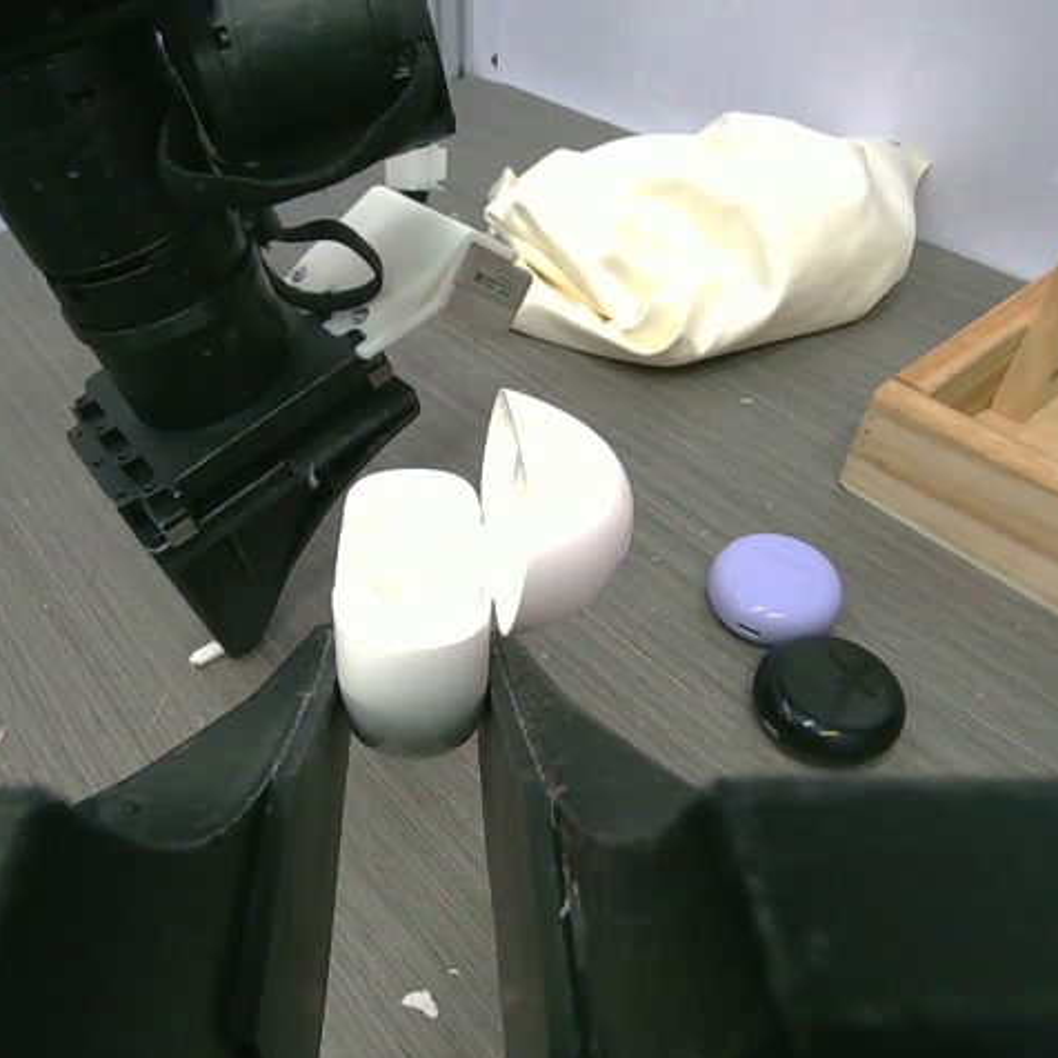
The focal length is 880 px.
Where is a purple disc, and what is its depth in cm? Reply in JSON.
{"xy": [776, 590], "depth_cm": 32.5}
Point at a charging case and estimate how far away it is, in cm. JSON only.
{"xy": [445, 561], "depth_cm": 11.7}
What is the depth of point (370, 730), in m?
0.12
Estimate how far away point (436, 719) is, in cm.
11.2
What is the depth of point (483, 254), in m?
0.29
